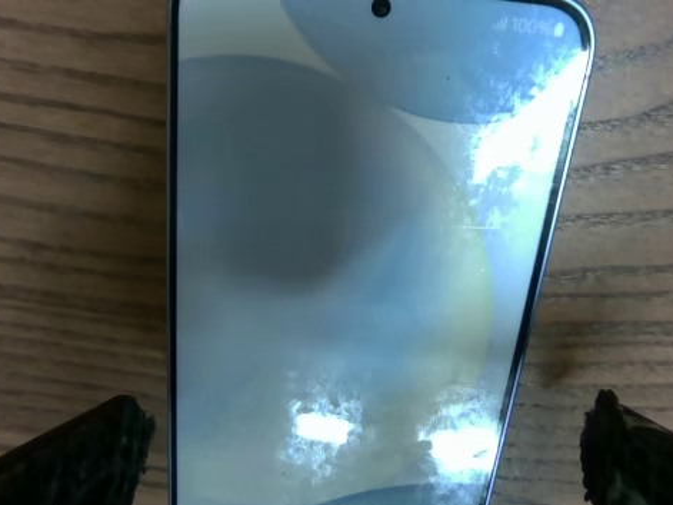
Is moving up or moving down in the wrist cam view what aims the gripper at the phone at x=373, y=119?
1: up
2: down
1
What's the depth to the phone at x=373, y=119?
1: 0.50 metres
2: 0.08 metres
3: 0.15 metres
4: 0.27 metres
2
